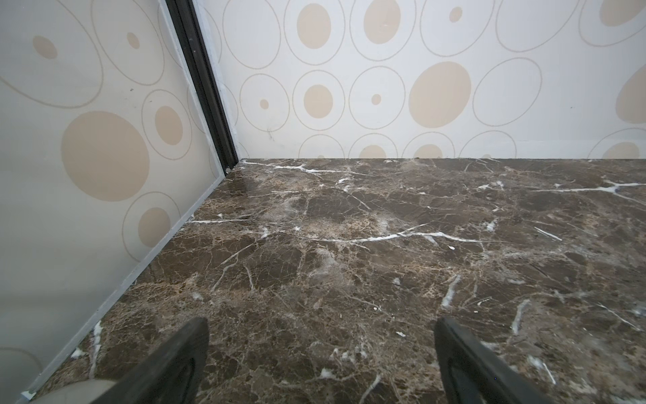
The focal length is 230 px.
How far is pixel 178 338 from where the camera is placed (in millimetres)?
79

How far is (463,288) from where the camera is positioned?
22.2 centimetres

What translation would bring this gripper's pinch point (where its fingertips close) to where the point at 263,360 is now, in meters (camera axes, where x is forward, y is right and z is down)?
(0.091, -0.047, 0.072)

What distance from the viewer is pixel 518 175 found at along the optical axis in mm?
364

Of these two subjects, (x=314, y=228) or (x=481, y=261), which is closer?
(x=481, y=261)

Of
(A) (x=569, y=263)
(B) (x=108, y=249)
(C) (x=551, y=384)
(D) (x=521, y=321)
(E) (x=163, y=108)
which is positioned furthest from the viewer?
(E) (x=163, y=108)

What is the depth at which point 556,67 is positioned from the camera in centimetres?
36.6

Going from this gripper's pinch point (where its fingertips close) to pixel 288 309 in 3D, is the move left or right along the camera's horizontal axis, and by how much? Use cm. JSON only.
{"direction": "left", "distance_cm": 3.1}

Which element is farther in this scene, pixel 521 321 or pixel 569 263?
pixel 569 263

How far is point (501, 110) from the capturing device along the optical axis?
410 millimetres

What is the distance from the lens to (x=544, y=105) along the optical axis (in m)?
0.40

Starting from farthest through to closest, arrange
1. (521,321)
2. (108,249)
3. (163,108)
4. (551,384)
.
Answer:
(163,108) → (108,249) → (521,321) → (551,384)

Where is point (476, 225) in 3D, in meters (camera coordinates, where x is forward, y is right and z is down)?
(0.287, 0.198, 0.028)

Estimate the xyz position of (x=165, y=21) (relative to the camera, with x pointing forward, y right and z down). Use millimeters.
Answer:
(367, -252, -274)

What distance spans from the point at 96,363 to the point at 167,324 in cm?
5.4

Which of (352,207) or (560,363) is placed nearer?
(560,363)

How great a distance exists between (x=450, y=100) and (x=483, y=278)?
0.32 m

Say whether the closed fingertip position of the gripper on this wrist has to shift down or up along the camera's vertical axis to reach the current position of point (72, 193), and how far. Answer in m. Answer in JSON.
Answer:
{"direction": "up", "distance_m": 0.058}

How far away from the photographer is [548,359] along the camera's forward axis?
0.17 meters

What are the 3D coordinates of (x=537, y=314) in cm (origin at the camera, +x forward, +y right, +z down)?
(19.7, 19.0, 9.3)

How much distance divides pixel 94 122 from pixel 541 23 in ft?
2.06

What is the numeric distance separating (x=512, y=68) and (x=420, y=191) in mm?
253

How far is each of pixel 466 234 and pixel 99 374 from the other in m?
0.38

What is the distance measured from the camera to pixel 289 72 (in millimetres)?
423

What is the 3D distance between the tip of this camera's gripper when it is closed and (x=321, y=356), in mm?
112

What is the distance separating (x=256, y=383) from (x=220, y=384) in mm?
29

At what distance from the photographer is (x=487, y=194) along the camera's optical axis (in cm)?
33.4
